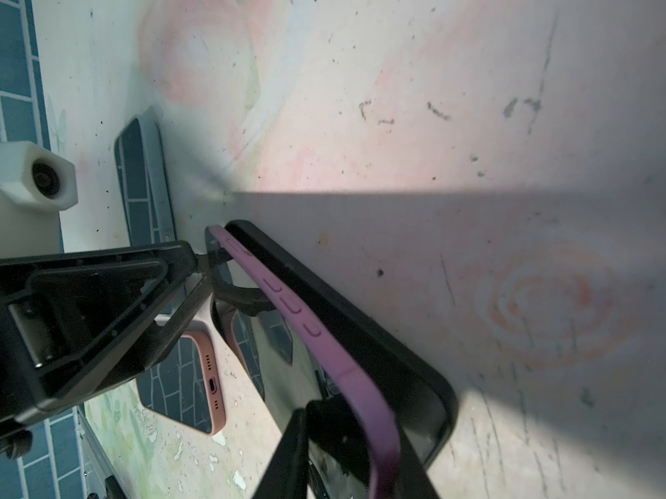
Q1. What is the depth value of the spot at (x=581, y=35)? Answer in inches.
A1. From where the picture was taken, the spot at (x=581, y=35) is about 3.0 inches away.

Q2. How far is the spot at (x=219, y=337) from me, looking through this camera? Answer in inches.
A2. The range from the camera to the spot at (x=219, y=337) is 8.0 inches.

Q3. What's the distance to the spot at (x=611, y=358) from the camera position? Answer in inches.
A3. Measured from the camera, the spot at (x=611, y=358) is 3.0 inches away.

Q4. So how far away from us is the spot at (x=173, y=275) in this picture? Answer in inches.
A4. From where the picture was taken, the spot at (x=173, y=275) is about 5.7 inches away.

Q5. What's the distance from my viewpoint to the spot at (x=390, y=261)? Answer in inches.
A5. The depth at the spot at (x=390, y=261) is 4.5 inches.

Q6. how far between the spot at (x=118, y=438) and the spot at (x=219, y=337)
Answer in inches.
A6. distance from the spot at (x=118, y=438) to the spot at (x=219, y=337) is roughly 14.8 inches

